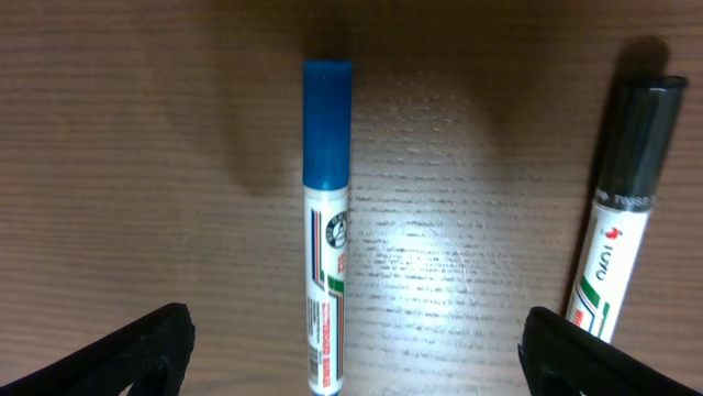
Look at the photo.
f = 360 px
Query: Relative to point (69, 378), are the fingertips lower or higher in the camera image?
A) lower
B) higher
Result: B
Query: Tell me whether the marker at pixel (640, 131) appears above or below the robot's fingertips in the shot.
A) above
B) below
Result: A
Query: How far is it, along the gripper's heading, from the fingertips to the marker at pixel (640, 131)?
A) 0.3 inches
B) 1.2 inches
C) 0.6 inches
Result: B
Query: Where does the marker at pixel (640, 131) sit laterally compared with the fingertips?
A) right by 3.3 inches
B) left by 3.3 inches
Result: A
